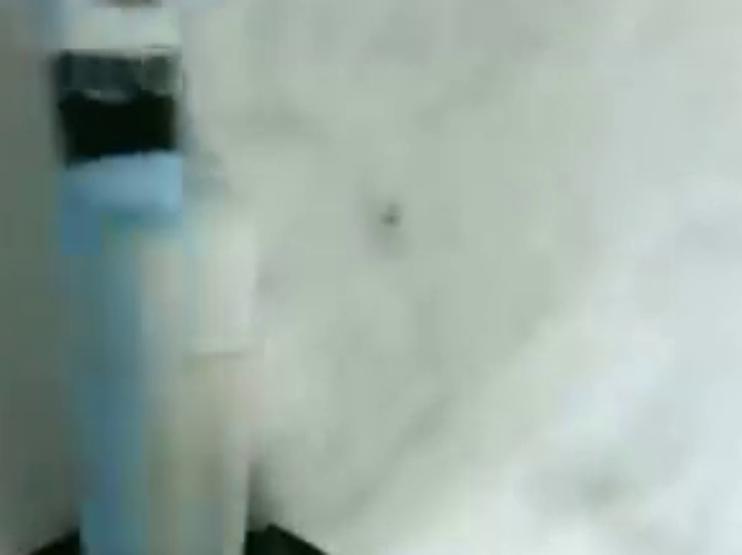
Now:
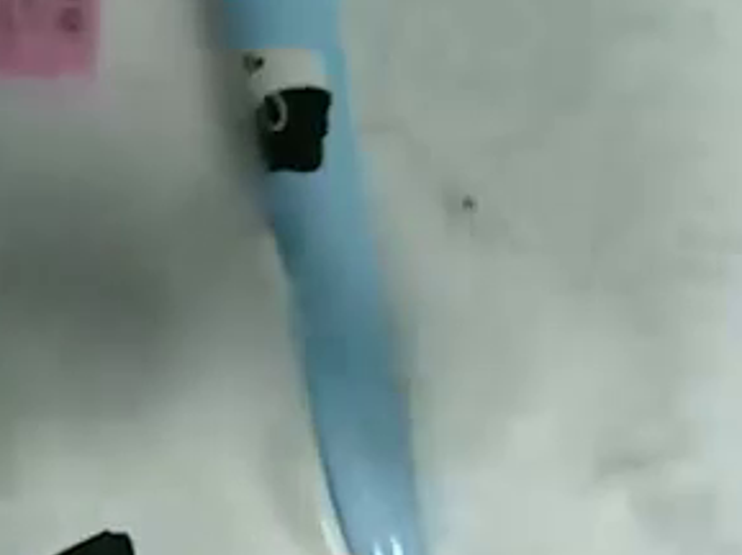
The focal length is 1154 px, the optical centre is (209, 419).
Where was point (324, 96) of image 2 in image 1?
moved
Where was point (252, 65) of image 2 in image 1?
moved
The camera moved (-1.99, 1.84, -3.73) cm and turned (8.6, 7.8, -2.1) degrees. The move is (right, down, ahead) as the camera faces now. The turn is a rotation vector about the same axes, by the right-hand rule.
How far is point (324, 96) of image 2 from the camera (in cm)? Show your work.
Match in image 1: it moved, so can't triangulate
Estimated depth ≈ 12.6 cm
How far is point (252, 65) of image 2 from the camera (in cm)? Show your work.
Match in image 1: it moved, so can't triangulate
Estimated depth ≈ 12.6 cm
